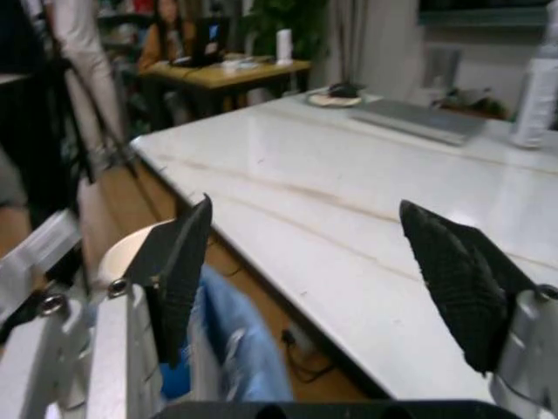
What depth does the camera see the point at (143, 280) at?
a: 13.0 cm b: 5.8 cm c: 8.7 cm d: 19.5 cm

c

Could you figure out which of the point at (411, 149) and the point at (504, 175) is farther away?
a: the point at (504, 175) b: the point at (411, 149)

b

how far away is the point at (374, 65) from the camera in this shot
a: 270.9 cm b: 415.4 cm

a

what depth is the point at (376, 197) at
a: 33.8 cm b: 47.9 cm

b

